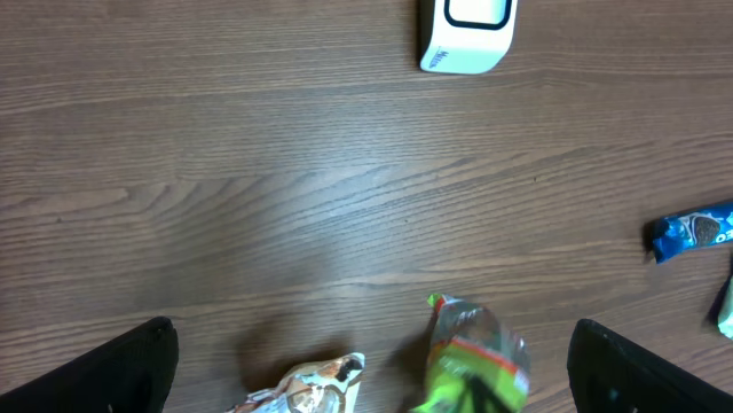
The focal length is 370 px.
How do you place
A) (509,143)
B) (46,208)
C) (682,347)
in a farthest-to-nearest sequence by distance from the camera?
(682,347) > (509,143) > (46,208)

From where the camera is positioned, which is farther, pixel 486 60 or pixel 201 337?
pixel 486 60

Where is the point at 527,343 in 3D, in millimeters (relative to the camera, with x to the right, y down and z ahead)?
(192, 164, 447)

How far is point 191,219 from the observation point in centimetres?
38.0

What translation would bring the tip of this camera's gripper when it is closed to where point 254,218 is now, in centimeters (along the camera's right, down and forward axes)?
(-11.9, -2.2, 29.7)

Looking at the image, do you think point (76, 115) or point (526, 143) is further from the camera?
point (526, 143)

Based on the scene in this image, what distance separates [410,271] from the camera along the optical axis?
1.385 ft

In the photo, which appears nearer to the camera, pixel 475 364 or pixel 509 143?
pixel 475 364

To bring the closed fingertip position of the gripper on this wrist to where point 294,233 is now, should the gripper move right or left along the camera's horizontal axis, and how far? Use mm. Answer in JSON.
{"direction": "left", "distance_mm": 78}

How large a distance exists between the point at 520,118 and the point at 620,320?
0.948 ft

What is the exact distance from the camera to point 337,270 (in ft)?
1.333

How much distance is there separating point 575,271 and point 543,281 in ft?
0.155

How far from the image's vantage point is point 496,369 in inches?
12.46

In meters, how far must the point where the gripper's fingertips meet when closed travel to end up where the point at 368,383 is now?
0.350

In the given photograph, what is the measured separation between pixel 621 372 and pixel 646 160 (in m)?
0.541

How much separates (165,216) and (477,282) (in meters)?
0.348

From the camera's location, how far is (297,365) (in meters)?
0.393

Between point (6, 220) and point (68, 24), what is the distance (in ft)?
0.654

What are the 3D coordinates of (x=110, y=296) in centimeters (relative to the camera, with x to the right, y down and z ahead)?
(-25.4, 8.7, 36.2)

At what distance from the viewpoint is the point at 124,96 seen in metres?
0.372

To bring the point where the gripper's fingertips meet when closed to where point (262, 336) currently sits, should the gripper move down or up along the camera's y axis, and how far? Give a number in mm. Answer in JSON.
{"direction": "down", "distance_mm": 101}

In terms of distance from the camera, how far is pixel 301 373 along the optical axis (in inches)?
13.76

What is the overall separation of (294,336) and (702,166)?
587 mm

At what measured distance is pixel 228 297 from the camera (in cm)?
38.3

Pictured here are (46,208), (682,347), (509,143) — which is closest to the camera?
(46,208)

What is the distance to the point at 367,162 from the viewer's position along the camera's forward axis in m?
0.418

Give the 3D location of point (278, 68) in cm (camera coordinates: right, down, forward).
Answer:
(-9.8, -15.1, 40.3)
